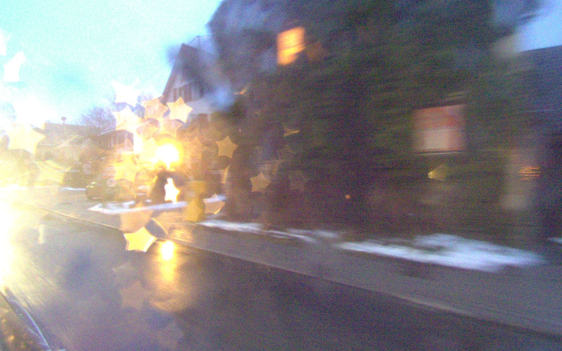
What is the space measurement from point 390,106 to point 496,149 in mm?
2129

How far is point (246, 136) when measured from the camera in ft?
28.5

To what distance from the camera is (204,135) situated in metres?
17.9

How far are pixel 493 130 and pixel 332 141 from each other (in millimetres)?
3104

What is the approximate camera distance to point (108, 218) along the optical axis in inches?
463

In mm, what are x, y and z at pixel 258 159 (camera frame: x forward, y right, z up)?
(8838, -655, 453)

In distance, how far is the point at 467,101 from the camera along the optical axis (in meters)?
6.16

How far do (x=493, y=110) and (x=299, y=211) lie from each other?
4482mm

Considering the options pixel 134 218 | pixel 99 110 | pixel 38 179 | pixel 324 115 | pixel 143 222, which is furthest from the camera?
pixel 99 110

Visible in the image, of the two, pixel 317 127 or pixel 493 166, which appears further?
pixel 317 127

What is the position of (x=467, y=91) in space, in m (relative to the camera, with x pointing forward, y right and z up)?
(6.14, 3.74, 1.64)

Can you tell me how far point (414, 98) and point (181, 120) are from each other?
23.6m

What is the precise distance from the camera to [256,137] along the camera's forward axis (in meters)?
8.72

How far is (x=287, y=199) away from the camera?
7498 mm

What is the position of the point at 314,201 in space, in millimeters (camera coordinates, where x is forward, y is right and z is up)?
(7576, 851, -627)

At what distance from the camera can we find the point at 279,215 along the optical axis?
24.3 ft

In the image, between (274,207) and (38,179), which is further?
(38,179)

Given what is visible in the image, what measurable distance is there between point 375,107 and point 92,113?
58198mm

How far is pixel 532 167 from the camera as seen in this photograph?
5608 millimetres

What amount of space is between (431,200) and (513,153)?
1.64m

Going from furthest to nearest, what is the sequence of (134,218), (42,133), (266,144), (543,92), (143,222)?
(42,133) > (134,218) > (143,222) > (266,144) > (543,92)

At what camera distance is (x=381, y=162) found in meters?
6.45

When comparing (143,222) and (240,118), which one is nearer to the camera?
(240,118)
